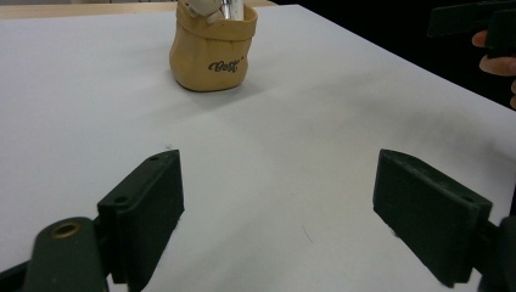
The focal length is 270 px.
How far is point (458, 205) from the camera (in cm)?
6.6
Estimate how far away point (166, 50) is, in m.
0.33
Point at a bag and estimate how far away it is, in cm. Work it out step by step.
Position in the image: (209, 45)
Endpoints: (174, 39), (247, 52)
Apparent size = sqrt((247 - 174)^2 + (52 - 39)^2) = 74 px
True size: about 7.3 cm
Distance from the camera = focal length * true size / apparent size = 270 * 7.3 / 74 = 26.6 cm
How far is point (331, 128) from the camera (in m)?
0.29
